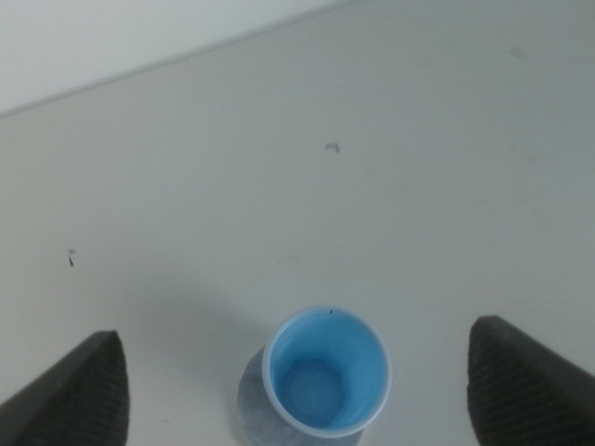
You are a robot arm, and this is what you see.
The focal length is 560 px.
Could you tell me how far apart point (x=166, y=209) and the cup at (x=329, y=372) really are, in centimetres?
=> 18.3 cm.
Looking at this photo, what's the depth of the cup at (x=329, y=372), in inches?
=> 14.9 in.
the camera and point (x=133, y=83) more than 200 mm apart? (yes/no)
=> Yes.
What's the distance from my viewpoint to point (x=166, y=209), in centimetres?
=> 45.0 cm.
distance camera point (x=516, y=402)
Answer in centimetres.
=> 9.9 cm.
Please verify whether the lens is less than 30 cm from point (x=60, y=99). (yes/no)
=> No.
